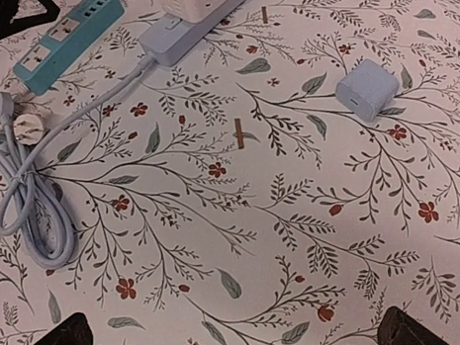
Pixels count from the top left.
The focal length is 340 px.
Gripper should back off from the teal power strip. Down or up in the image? down
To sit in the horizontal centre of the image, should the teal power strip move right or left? right
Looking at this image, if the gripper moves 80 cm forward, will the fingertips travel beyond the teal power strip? Yes
